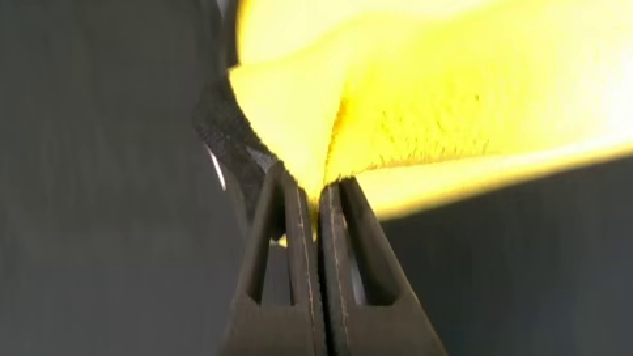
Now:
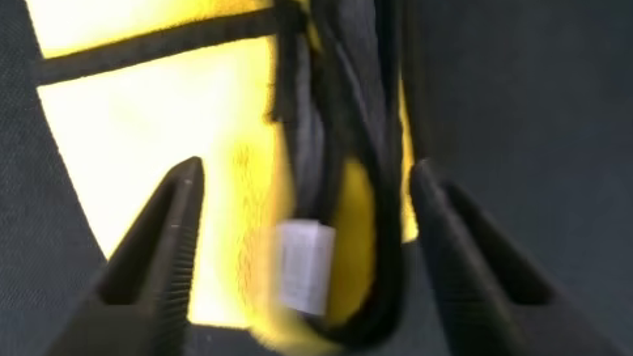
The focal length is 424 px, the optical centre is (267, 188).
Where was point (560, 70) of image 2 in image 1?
out of view
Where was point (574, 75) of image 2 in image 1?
out of view
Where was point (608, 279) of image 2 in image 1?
out of view
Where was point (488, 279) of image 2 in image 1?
on the gripper
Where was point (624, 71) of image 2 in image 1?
out of view
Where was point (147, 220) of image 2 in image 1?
on the gripper
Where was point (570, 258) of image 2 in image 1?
out of view
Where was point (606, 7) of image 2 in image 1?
out of view
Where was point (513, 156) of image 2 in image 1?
out of view
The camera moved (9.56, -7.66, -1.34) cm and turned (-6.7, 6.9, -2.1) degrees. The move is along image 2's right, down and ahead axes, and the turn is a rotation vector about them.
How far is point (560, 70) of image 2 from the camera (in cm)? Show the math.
Same point in image 1: out of view, so can't triangulate
Depth by eye: about 21.0 cm
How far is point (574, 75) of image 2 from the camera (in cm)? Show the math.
Same point in image 1: out of view, so can't triangulate
Depth by eye: about 21.2 cm
